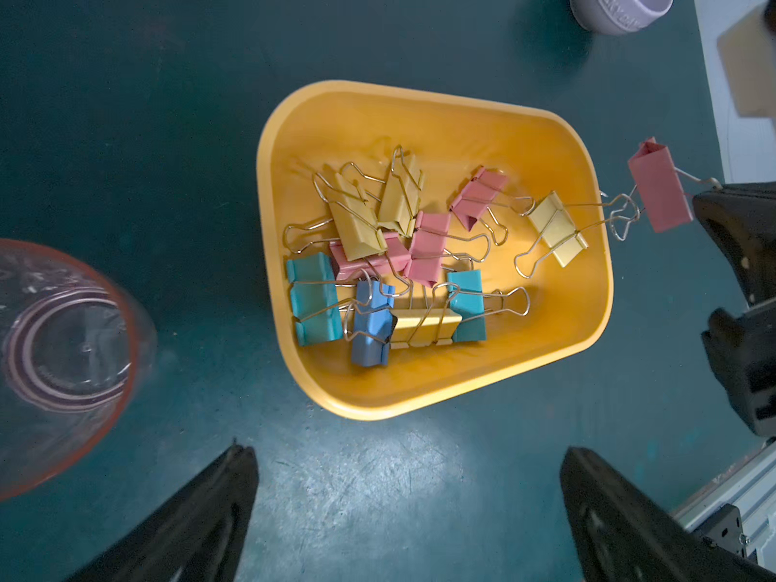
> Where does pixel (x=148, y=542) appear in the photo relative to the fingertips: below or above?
In the photo, pixel (x=148, y=542) is below the fingertips.
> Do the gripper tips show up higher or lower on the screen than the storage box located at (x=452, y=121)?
The gripper tips are lower in the photo.
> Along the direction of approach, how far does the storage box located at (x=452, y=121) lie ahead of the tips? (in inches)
6.9 in forward.
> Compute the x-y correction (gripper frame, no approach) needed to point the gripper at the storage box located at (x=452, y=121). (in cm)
It's 2.9 cm right and 7.9 cm up.
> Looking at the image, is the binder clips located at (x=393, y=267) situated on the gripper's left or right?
Confirmed: left.
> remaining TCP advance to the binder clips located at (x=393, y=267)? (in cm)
Approx. 12.5 cm.
